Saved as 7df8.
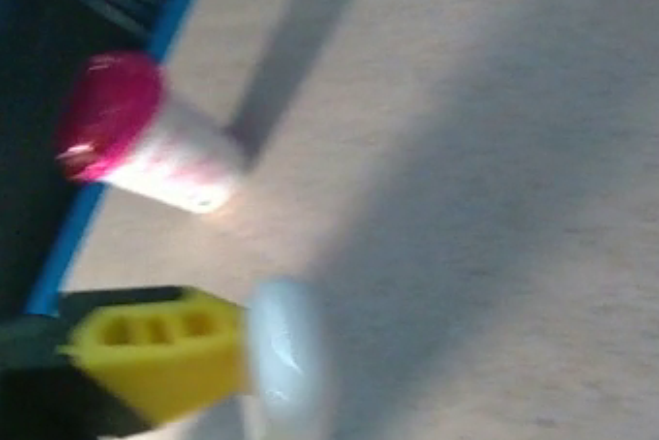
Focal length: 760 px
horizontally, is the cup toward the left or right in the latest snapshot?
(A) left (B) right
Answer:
(A) left
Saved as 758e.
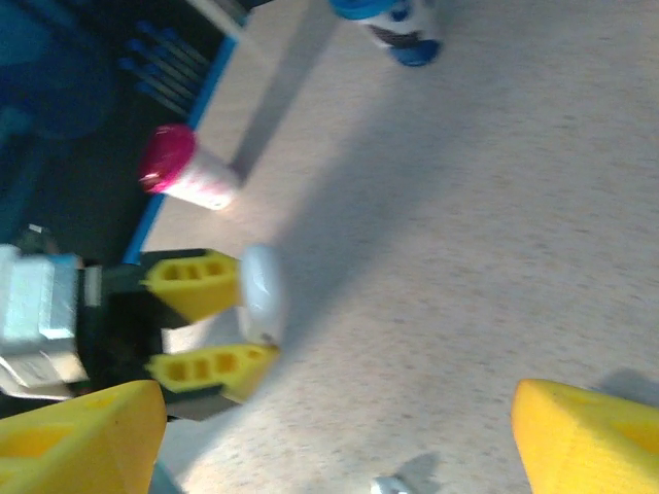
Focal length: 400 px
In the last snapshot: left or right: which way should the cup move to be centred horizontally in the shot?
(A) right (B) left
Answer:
(A) right
